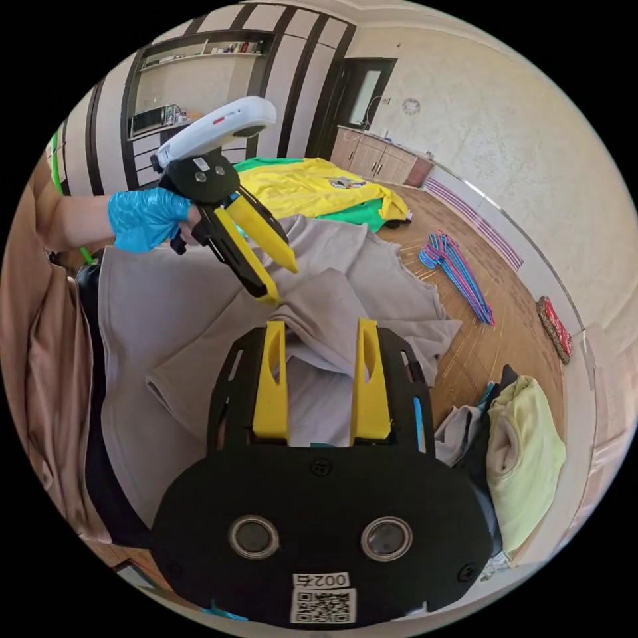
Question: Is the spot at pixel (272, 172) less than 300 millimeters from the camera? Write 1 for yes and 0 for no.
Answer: 0

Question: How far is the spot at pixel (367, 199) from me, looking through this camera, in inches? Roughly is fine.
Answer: 23 inches

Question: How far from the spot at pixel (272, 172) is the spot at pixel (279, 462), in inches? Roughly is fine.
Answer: 36 inches

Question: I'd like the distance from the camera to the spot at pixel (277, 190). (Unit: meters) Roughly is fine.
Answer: 0.56 meters

